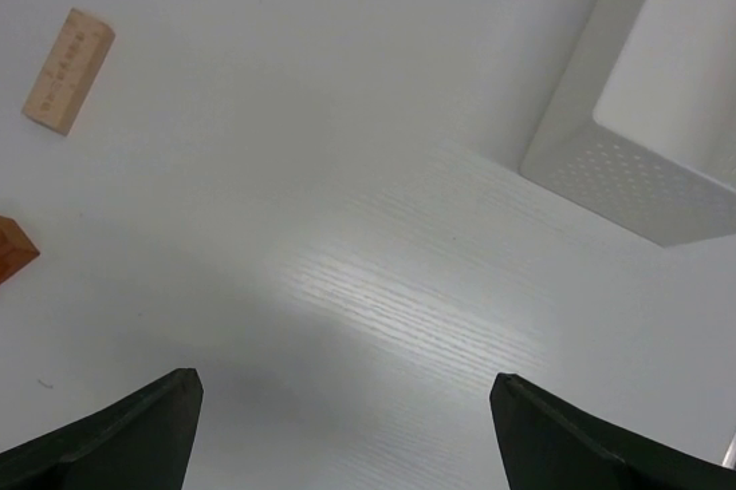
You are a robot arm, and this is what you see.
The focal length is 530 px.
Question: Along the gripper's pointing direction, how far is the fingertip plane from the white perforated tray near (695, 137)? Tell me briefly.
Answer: About 245 millimeters along the axis.

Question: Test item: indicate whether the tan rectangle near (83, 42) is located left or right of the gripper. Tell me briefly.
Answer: Left, that's it.

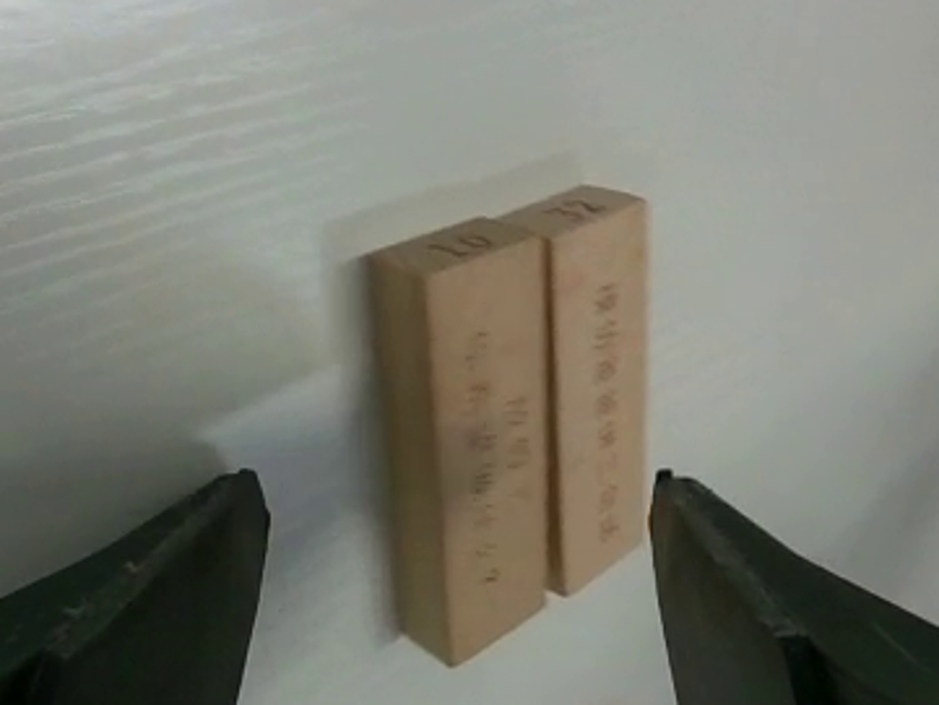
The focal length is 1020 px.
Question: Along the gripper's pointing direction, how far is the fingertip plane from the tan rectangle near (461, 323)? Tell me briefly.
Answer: About 23 millimeters along the axis.

